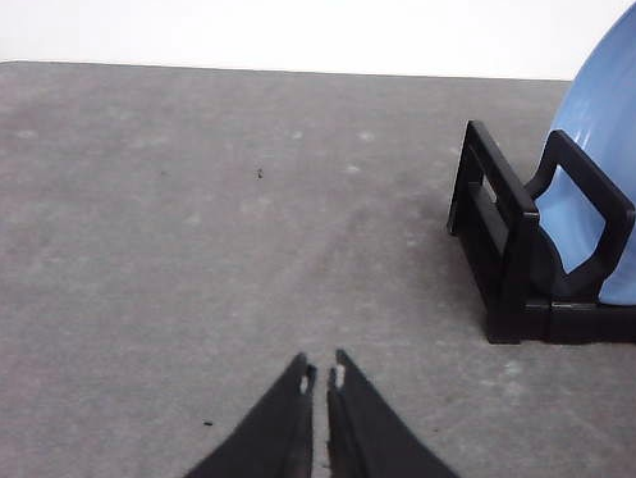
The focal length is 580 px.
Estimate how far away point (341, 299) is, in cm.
33.6
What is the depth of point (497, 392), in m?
0.280
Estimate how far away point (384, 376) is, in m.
0.286
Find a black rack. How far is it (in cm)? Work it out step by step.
Position in the image: (536, 301)
Edges: (579, 342), (583, 152)
Size in pixels = √((583 - 579)² + (342 - 152)²) = 190 px
Actual size ≈ 10.7 cm
Depth = focal length × actual size / size in pixels = 580 × 10.7 / 190 = 32.7 cm
